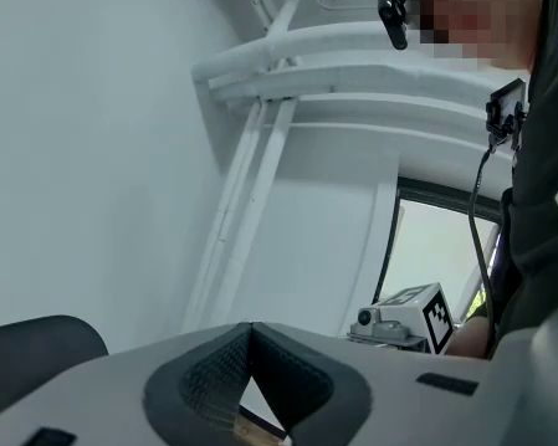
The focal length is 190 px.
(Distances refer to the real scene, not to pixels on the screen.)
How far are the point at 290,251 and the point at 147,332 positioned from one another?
44.15 inches

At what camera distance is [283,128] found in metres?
1.075

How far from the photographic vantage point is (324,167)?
1150 mm

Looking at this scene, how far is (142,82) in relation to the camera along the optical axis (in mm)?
723

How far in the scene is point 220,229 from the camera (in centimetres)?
100.2

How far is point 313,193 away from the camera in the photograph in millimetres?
1133

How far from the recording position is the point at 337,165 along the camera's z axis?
1.127 metres

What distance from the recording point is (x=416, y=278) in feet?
3.795

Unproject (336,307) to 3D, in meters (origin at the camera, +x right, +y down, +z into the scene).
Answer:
(0.317, 0.449, 0.952)

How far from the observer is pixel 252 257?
3.694 ft

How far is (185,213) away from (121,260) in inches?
20.47

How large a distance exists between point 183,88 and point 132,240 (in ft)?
3.278

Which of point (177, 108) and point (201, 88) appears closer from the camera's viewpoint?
point (177, 108)

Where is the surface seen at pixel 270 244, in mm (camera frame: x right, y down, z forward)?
(-51, 127, 1123)

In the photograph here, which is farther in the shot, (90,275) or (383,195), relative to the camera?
(383,195)

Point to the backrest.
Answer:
(26, 367)

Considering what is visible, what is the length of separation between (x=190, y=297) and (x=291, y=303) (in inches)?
22.86

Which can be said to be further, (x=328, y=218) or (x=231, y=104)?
(x=231, y=104)
